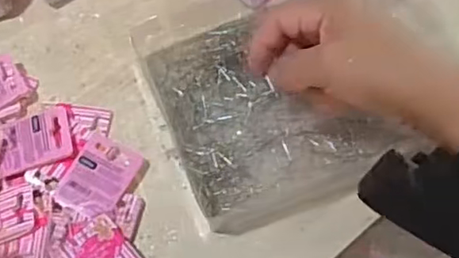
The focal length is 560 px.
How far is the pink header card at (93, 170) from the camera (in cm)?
42.3
